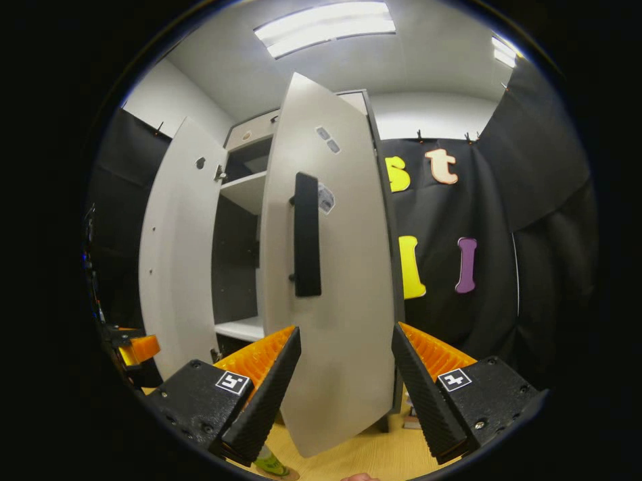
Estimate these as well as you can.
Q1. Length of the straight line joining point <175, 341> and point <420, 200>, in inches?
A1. Straight line: 46.8 in.

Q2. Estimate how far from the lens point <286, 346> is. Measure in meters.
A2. I'd say 0.118 m.

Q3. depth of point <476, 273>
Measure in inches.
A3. That's 35.0 in.

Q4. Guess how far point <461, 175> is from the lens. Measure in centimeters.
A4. The depth is 102.0 cm.

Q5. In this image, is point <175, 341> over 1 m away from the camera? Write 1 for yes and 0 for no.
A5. 0

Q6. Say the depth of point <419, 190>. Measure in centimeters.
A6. Maybe 105.7 cm.

